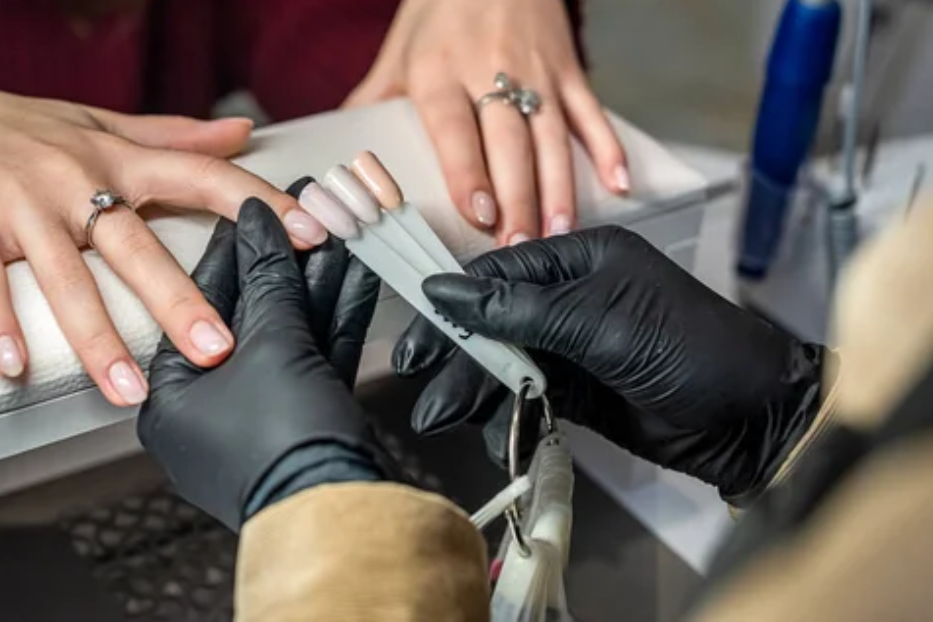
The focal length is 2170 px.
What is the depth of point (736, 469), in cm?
68.6
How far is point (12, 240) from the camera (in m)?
0.687
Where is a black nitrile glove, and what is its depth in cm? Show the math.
Pixel: (622, 358)
Endpoints: (426, 295), (814, 409)
Apparent size = sqrt((814 - 426)**2 + (409 - 295)**2) = 404 px
Real size ~ 12.5 cm
Distance from the camera = focal length * real size / apparent size = 2170 * 12.5 / 404 = 67.1 cm
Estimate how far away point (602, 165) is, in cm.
77.0
